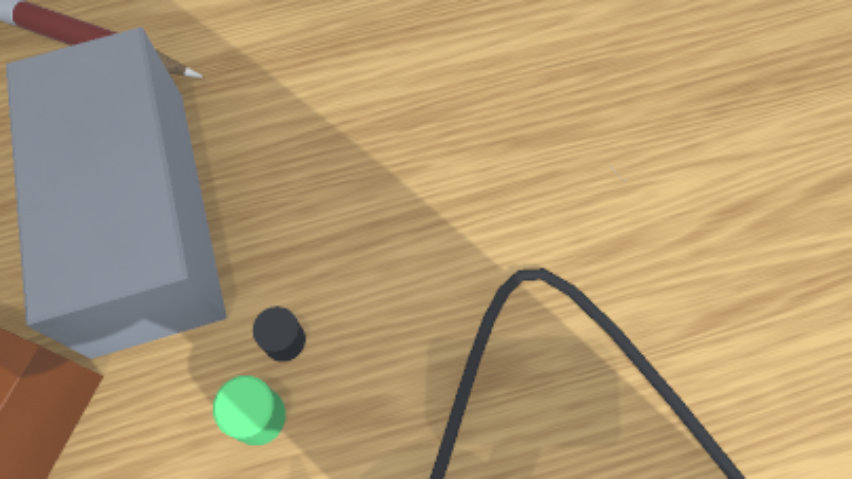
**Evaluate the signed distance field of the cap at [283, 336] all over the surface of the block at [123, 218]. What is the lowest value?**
about 17 millimetres

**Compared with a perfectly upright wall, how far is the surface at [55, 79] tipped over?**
about 90°

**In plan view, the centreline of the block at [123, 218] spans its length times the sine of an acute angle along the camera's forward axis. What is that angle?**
about 72°

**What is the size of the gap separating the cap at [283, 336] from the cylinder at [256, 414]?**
about 11 millimetres

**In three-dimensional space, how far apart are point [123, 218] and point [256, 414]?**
about 85 millimetres

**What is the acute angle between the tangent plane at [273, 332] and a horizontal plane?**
about 0°

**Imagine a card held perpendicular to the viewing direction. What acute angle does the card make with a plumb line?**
about 68°

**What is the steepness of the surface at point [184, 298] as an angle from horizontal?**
about 90°

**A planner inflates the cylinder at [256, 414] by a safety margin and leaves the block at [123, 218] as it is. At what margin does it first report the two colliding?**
about 31 millimetres

